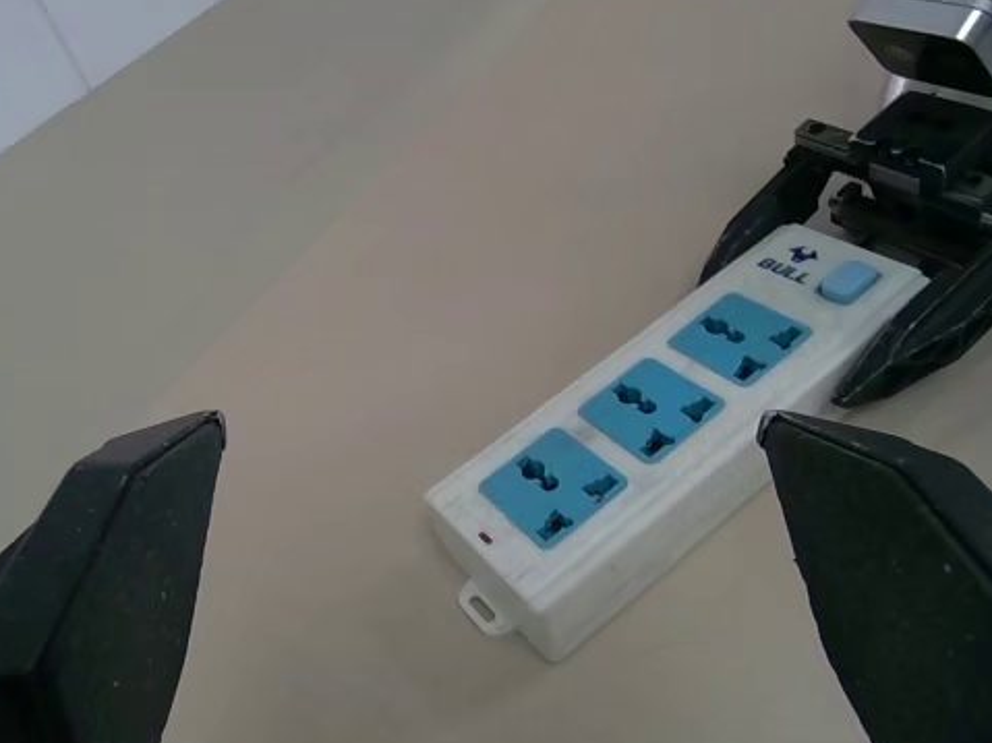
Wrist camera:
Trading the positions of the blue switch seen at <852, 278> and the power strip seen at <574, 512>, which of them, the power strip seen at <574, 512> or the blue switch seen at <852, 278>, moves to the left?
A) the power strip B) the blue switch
B) the blue switch
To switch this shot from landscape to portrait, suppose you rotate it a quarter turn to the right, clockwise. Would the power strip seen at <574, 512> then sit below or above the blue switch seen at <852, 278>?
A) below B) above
B) above
